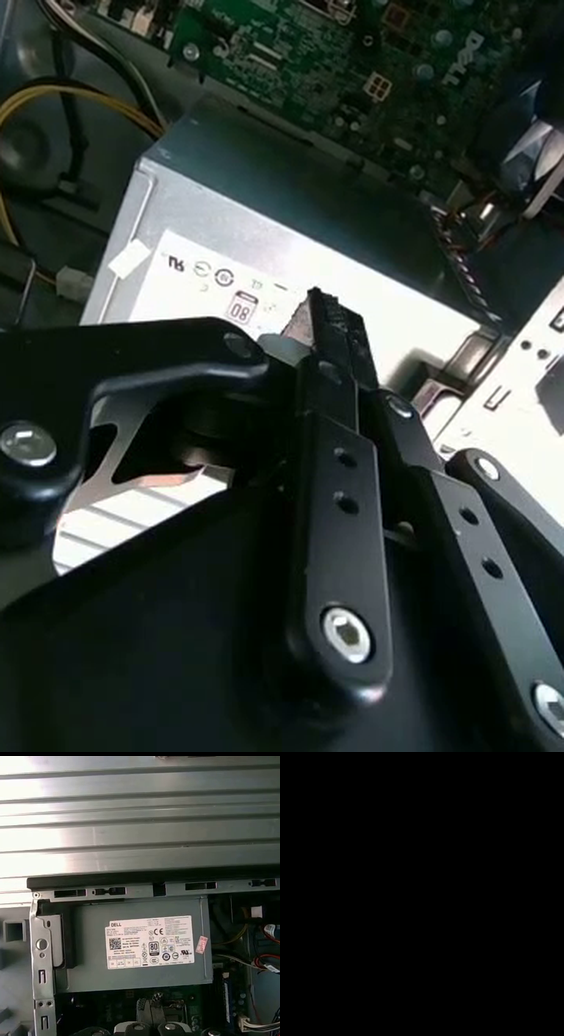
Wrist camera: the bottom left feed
[request] To grasp the power supply at x=141, y=947, what opening width is needed? Roughly is fine. Spell it out.
[reply] Seventy-eight millimetres.
[request] Please, the length of the power supply at x=141, y=947? Roughly is fine. Spell it out.
[reply] One hundred nineteen millimetres.
